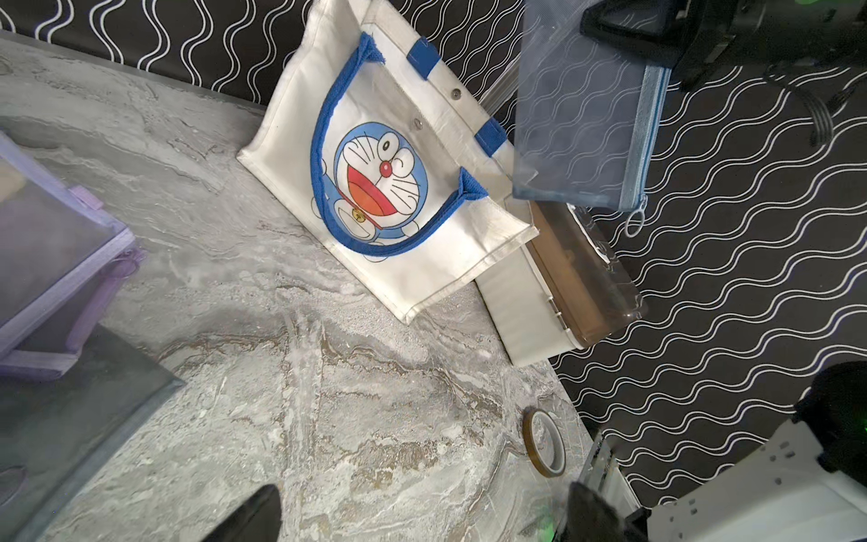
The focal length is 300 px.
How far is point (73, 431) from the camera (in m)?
0.200
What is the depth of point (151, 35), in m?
0.344
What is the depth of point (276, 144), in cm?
35.9
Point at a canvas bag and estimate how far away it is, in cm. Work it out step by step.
Location: (377, 149)
Edges: (291, 58), (495, 262)
Size in pixels = √((495 - 291)² + (262 - 58)²) = 288 px
Physical size ≈ 30.1 cm
Depth = focal length · physical size / size in pixels = 300 · 30.1 / 288 = 31.4 cm
